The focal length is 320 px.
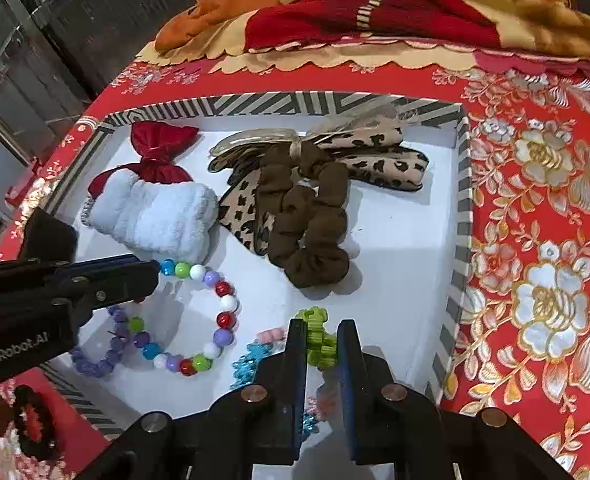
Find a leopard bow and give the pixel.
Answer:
(365, 164)

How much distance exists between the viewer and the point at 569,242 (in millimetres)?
135

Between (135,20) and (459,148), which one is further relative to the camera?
(135,20)

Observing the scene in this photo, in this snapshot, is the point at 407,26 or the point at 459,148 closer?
the point at 459,148

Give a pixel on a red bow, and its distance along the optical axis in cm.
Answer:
(163, 154), 24.1 cm

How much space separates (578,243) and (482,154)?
0.085 m

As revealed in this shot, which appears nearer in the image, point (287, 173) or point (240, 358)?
point (240, 358)

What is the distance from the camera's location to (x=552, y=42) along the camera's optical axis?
19.4 centimetres

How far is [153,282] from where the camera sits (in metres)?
0.162

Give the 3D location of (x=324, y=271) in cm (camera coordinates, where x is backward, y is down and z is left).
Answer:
(-15.1, 1.5, -1.4)

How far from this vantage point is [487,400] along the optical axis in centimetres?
11.5

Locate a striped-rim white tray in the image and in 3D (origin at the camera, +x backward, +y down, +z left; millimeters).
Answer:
(462,212), at (-135, -13, -77)

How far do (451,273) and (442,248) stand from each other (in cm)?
2.7

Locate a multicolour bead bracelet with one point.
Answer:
(223,322)

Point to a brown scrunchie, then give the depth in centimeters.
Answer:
(307, 222), 16.0 centimeters

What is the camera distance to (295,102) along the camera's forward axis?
20.4 centimetres

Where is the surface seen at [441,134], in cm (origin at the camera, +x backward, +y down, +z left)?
(-18.0, -6.6, -9.0)

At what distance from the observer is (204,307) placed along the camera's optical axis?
0.179m

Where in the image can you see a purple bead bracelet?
[106, 363]

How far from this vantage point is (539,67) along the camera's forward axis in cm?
20.5

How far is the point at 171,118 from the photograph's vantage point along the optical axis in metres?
0.260

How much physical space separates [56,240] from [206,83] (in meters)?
0.225

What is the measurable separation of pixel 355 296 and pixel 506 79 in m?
0.233
